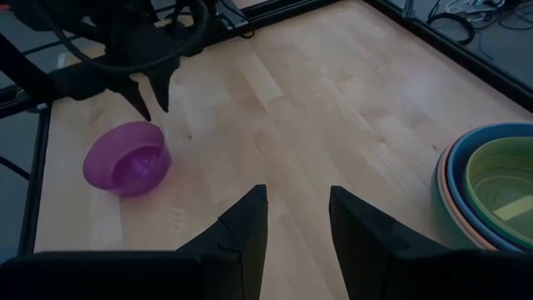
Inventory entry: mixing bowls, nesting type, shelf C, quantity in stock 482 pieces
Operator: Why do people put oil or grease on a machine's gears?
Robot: It reduces friction and wear between the moving parts.
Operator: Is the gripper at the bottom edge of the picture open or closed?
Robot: It is open, with a clear gap between its two fingers.
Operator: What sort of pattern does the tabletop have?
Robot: It has a light wood grain with visible plank-like strips.
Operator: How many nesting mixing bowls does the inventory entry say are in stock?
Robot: 482 pieces
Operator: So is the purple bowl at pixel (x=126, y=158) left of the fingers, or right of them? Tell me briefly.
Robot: My answer: left.
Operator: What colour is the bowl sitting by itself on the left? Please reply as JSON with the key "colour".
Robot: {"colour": "purple"}
